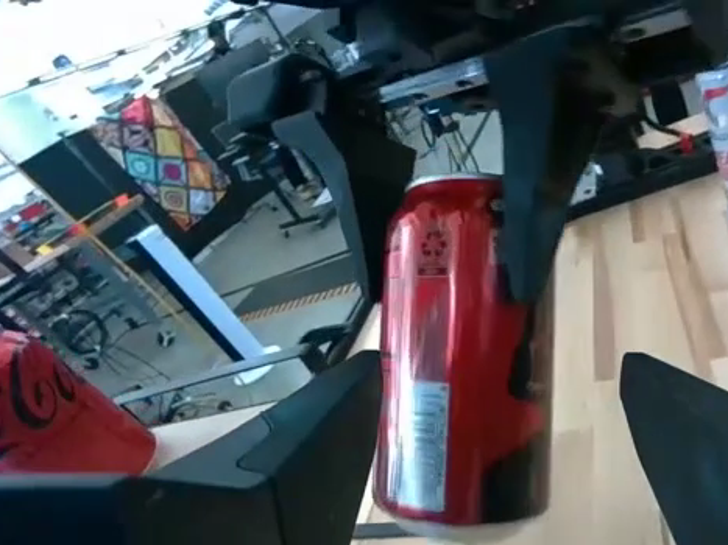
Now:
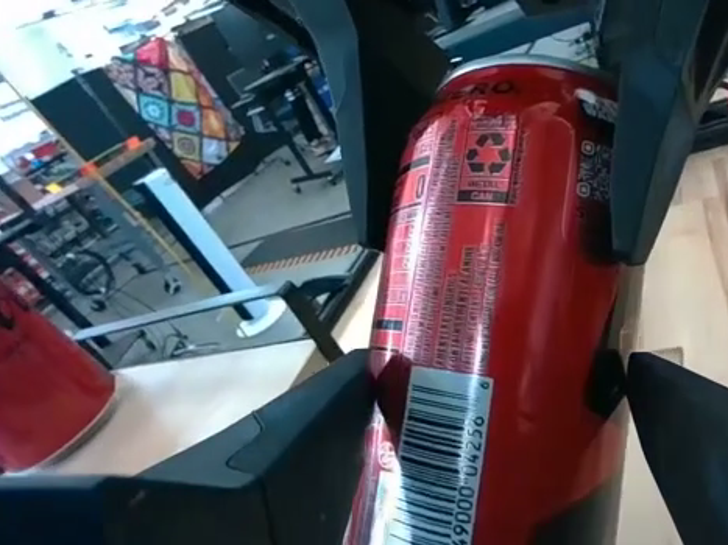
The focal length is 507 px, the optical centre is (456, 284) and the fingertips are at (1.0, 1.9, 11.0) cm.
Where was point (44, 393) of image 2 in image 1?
[99, 452]
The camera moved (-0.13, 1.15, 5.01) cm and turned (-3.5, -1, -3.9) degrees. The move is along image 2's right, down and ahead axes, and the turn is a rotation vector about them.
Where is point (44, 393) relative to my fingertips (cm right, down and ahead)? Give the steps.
In image 1: (99, 452)
Lens distortion: small
With the camera's turn undone = (99, 452) rotated by (3.5, 1, 3.9) degrees = (109, 393)
Shift in x = 109 - 44 = 65 px
Pixels from centre = 109 - 456 = -347 px
Depth = (focal length * move right - pixels from centre * move ahead) / shift = (507 * (-0.13) - (-347) * 5.01) / 65 = (-65.91 - (-1738.47)) / 65 = 1672.56 / 65 = 25.7 cm
Right of the camera ~ -21.2 cm
Down from the camera ~ 5.6 cm
Offset = (right, down, depth) - fingertips = (-21.2, 5.6, 25.7) - (1.0, 1.9, 11.0) = (-22.2, 3.7, 14.7) cm
Would the fingertips close on that exact spot? no
